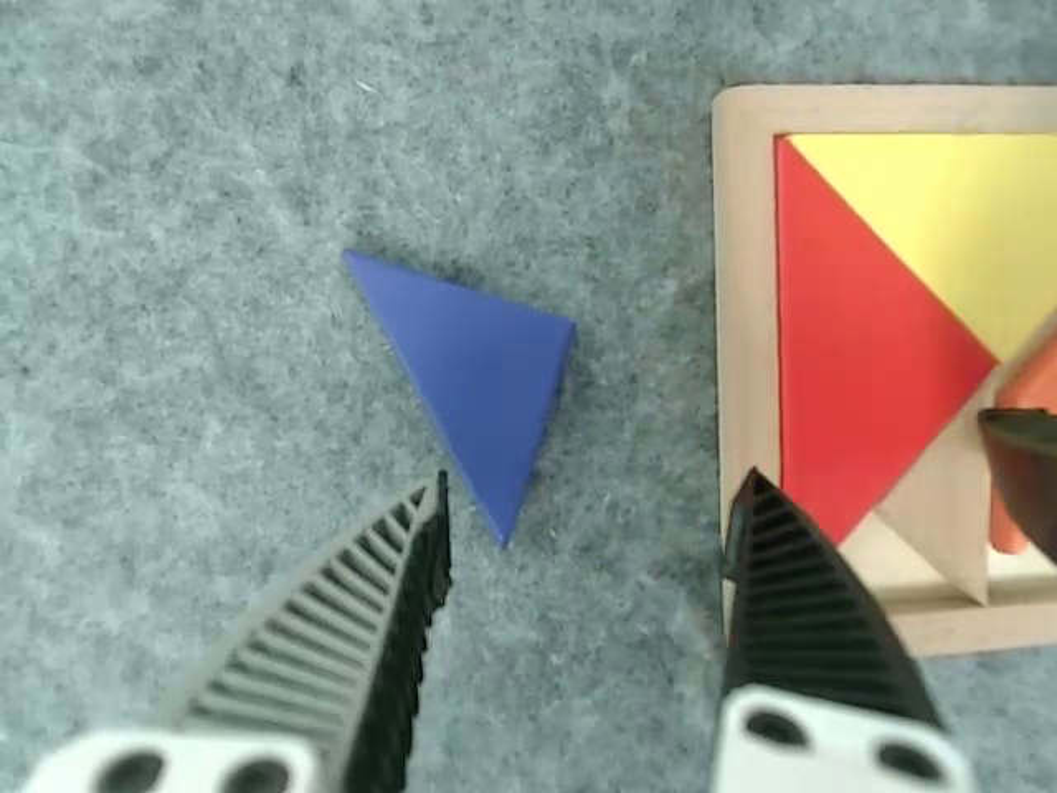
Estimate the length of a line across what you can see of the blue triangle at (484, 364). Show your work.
Real size ≈ 3.3 cm
Opposite edges: (422, 399), (569, 319)
Size in pixels = √((569 − 422)² + (399 − 319)²) = 167 px
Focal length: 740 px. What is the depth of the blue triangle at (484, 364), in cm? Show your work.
Distance from the camera = focal length × real size ÷ size in pixels = 740 × 3.3 ÷ 167 = 14.6 cm
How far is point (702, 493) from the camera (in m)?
0.163
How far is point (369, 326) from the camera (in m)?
0.154
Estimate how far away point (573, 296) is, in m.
0.159
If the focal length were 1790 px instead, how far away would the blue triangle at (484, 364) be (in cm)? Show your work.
Distance from the camera = focal length × real size ÷ size in pixels = 1790 × 3.3 ÷ 167 = 35.4 cm
